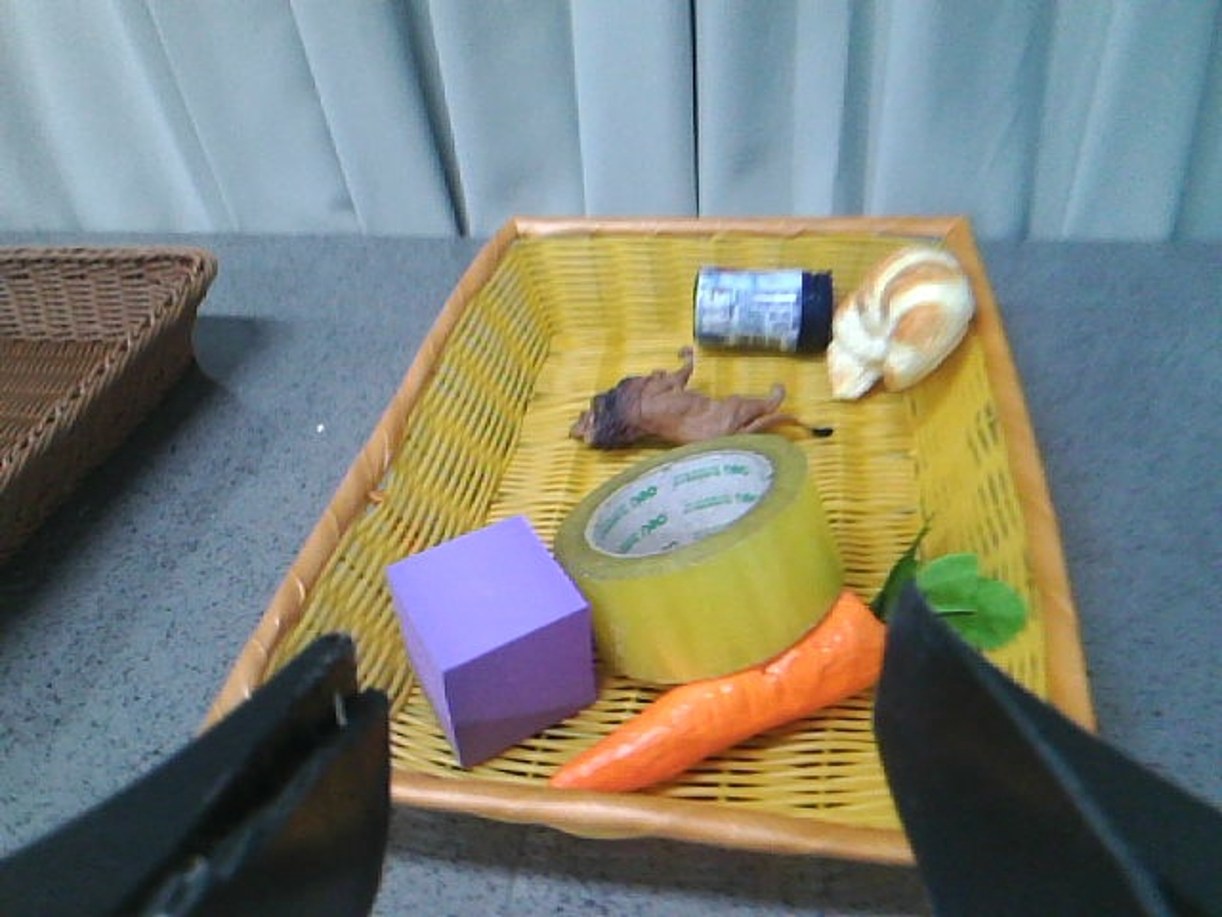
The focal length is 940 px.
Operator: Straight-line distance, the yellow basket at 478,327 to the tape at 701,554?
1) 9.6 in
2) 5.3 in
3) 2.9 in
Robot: 1
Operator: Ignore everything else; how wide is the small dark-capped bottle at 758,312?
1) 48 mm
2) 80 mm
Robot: 1
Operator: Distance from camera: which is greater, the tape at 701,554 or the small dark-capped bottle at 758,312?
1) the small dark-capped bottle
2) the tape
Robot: 1
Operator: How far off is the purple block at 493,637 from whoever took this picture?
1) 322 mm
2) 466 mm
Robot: 1
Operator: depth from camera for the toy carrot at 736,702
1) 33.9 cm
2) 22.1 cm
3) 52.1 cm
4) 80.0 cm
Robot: 1
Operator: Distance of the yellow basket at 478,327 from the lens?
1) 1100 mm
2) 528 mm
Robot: 2
